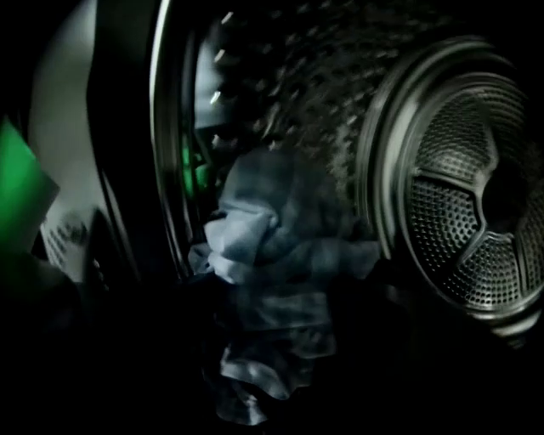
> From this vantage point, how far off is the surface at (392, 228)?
I'd say 0.210m.
